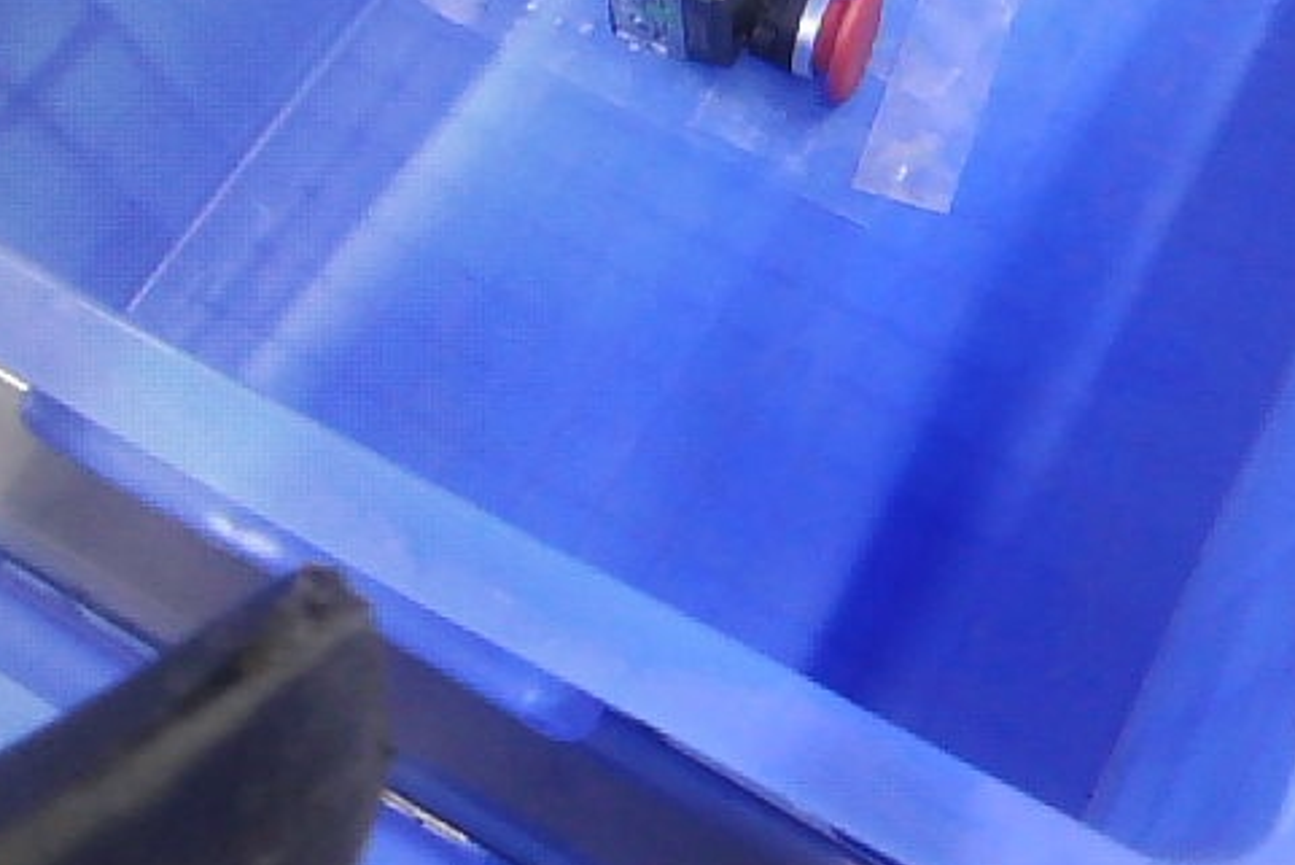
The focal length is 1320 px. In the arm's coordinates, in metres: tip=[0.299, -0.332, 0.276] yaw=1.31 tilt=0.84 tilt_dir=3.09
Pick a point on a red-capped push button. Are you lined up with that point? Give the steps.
Red-capped push button: pixel (857, 17)
Spot straight below the gripper: (923, 828)
Offset right in the picture ≈ -0.031 m
Offset up in the picture ≈ 0.242 m
Picture right, in the arm's axes = (cos(yaw), sin(yaw)) = (cos(1.31), sin(1.31)) = (0.258, 0.966)
Picture up, in the arm's axes = (-sin(yaw), cos(yaw)) = (-0.966, 0.258)
Move = offset right · picture right + offset up · picture up = -0.031 · (0.258, 0.966) + 0.242 · (-0.966, 0.258) = (-0.242, 0.032) m
Goal = tip + move = (0.299, -0.332) + (-0.242, 0.032) = (0.057, -0.300) m
Distance to move = √((-0.242)² + 0.032²) = 0.244 m
Lined up (within 0.02 m)? 0.244 ≥ 0.02, so no
